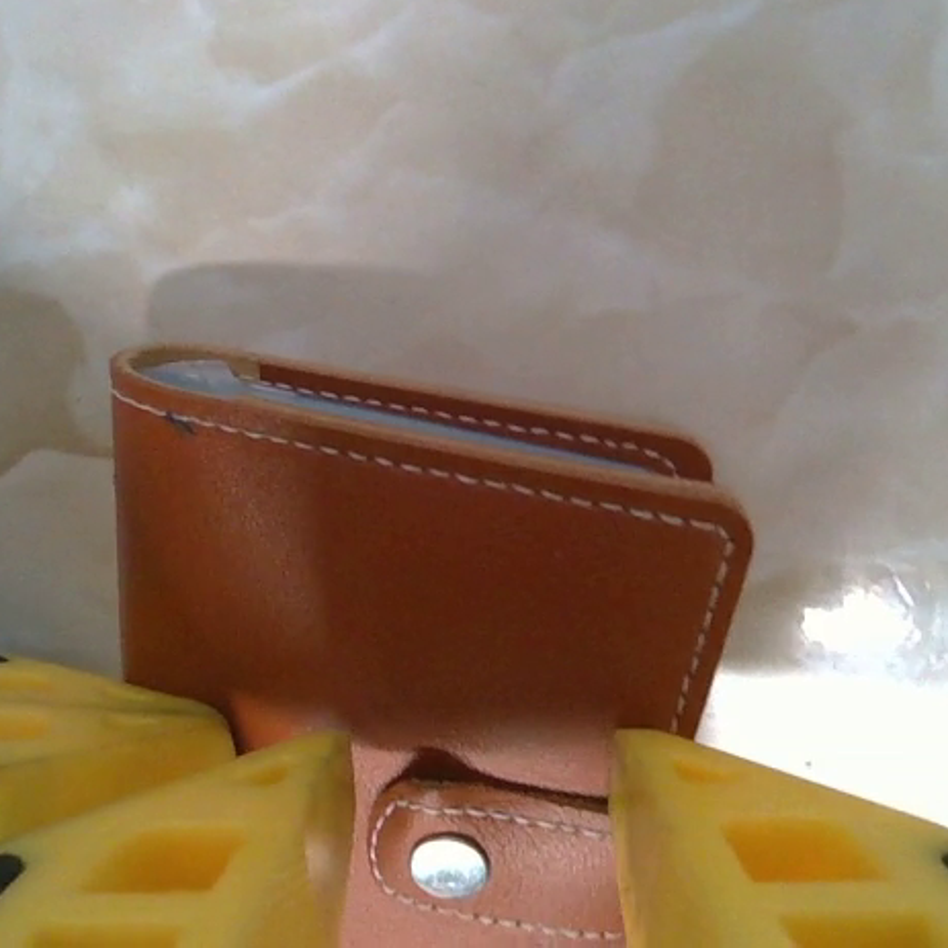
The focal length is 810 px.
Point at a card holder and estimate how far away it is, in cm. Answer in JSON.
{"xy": [474, 584], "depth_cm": 8.9}
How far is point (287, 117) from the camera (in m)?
0.09
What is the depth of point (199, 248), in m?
0.10
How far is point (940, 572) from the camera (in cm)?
9.6
